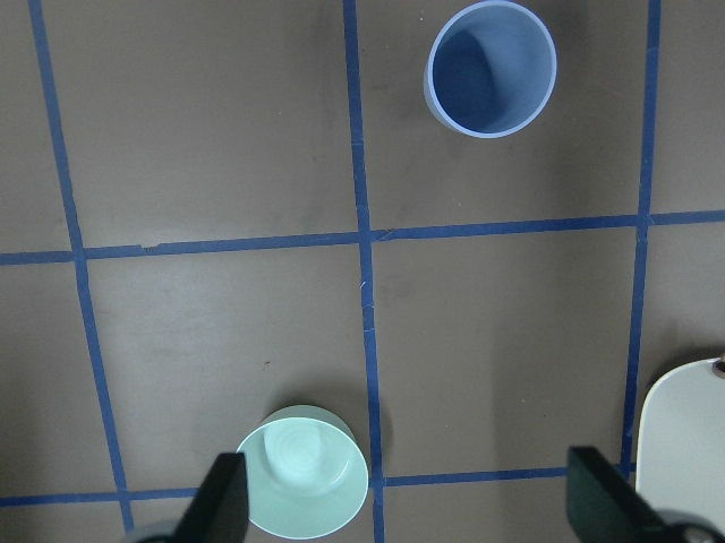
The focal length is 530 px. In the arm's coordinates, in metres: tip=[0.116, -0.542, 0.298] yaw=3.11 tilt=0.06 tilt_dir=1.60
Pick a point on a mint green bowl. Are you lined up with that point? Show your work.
Mint green bowl: pixel (306, 460)
Going straight down, the gripper lands at: (377, 279)
Gap right in the image ≈ -0.071 m
Gap up in the image ≈ -0.173 m
Image right, in the arm's axes = (cos(yaw), sin(yaw)) = (cos(3.11), sin(3.11)) = (-1.000, 0.032)
Image up, in the arm's axes = (-sin(yaw), cos(yaw)) = (-0.032, -1.000)
Move = gap right × image right + gap up × image up = -0.071 × (-1.000, 0.032) + (-0.173) × (-0.032, -1.000) = (0.077, 0.171) m
Target = tip + move = (0.116, -0.542) + (0.077, 0.171) = (0.193, -0.371) m
Length of the move = √(0.077² + 0.171²) = 0.188 m
Lined up (within 0.02 m)? 0.188 ≥ 0.02, so no
